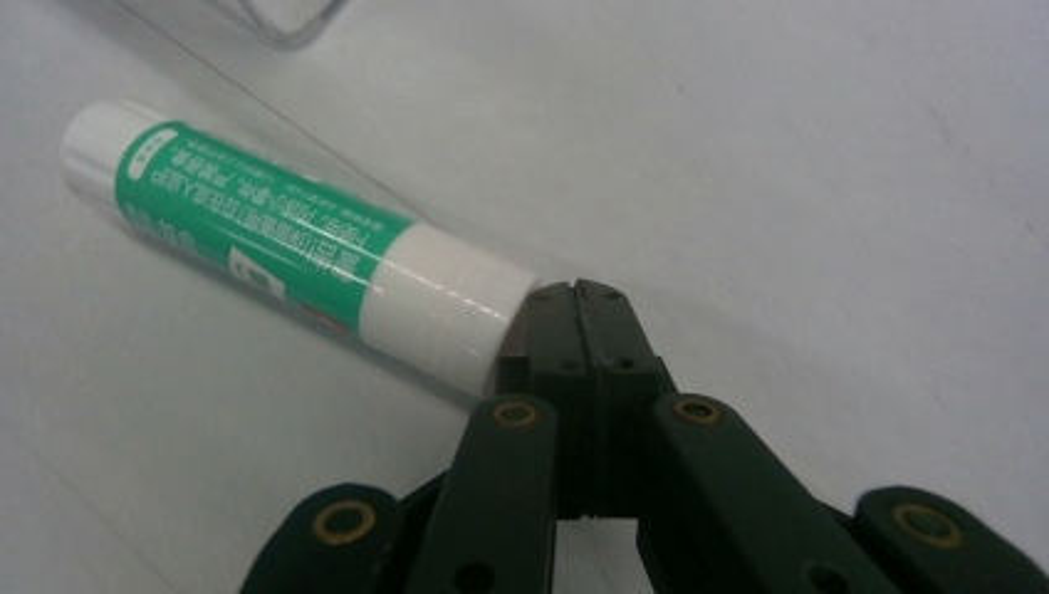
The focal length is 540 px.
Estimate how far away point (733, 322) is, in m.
0.11
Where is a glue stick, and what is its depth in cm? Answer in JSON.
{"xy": [377, 273], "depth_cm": 10.6}
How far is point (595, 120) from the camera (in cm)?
12.6
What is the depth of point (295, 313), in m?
0.12
